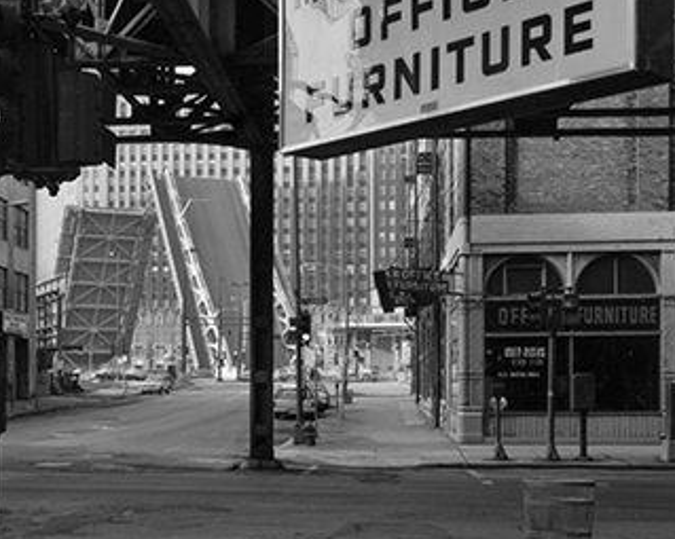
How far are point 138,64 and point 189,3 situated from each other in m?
7.16

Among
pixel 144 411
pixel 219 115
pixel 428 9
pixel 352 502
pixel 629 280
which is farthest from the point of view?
pixel 144 411

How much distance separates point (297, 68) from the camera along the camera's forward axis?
13.1 meters

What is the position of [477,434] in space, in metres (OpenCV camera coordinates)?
(3.41, 4.03, 41.61)

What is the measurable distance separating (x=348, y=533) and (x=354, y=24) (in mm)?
8144

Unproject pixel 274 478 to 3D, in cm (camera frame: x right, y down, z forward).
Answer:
(-111, 361, 2906)

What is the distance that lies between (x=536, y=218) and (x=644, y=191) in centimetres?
270

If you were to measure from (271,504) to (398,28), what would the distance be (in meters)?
12.2

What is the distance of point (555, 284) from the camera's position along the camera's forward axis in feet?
133

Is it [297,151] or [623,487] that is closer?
[297,151]

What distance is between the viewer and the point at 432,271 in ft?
147

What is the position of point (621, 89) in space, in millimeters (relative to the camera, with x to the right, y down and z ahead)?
(1664, -1060, 9869)

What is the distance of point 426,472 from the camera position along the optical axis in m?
31.9

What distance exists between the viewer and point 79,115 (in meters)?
10.0

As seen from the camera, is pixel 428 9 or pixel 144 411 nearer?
pixel 428 9

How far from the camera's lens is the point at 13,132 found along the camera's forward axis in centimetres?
980

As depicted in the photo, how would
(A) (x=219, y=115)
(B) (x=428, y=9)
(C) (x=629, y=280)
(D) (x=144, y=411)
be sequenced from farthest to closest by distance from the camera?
1. (D) (x=144, y=411)
2. (C) (x=629, y=280)
3. (A) (x=219, y=115)
4. (B) (x=428, y=9)

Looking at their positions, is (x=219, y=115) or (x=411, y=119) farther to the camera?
(x=219, y=115)

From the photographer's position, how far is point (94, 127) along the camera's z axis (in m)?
10.1

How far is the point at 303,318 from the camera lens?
42.7m

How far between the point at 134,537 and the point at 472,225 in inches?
927

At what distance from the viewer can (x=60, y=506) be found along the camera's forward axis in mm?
22062

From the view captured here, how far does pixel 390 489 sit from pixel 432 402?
33486 mm
